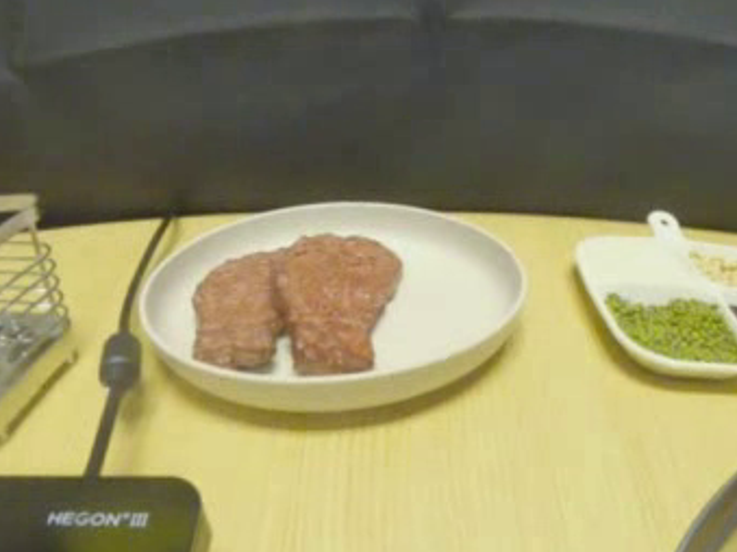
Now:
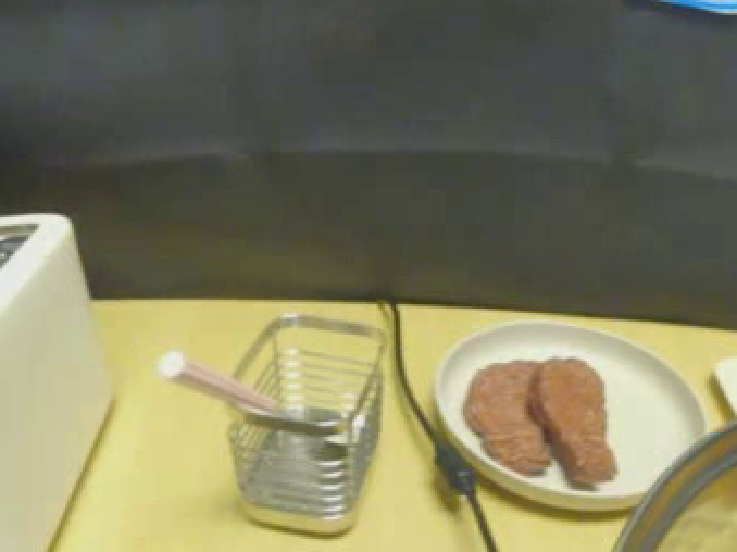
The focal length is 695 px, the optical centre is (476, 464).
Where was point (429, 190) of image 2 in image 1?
[205, 77]
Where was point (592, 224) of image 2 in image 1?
[407, 95]
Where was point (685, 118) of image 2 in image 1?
out of view
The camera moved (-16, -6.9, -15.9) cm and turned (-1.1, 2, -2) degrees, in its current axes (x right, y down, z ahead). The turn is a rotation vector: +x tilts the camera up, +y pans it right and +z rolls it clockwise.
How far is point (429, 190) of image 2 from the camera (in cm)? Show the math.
In image 1: (205, 77)
Lens distortion: too large to triangulate
Depth by eye ≈ 55.1 cm
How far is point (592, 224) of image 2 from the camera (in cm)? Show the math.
In image 1: (407, 95)
Lens distortion: too large to triangulate
Depth by eye ≈ 59.1 cm
